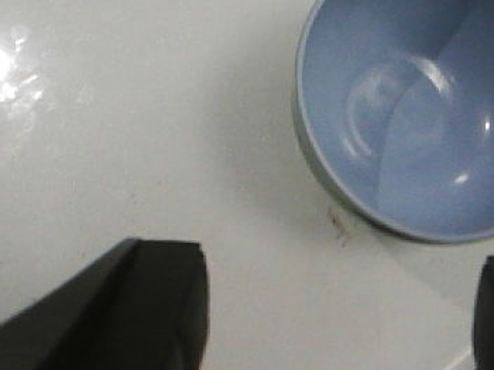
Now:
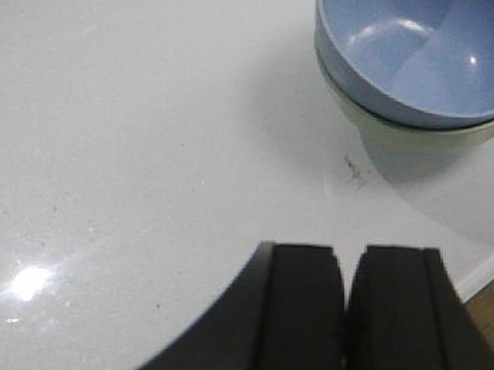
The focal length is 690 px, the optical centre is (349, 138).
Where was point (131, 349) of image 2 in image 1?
out of view
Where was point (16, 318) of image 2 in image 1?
out of view
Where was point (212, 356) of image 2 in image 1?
on the gripper
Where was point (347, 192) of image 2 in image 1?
[330, 254]
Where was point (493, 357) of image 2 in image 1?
on the gripper
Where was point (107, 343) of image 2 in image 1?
out of view
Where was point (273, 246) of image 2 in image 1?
on the gripper
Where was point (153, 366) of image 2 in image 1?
on the gripper
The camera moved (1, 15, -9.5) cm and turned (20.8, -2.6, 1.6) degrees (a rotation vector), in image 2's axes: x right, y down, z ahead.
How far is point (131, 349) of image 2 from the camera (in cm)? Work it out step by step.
In image 1: out of view, so can't triangulate
Estimated depth ≈ 35.2 cm
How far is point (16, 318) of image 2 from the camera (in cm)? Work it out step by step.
In image 1: out of view, so can't triangulate
Estimated depth ≈ 36.1 cm
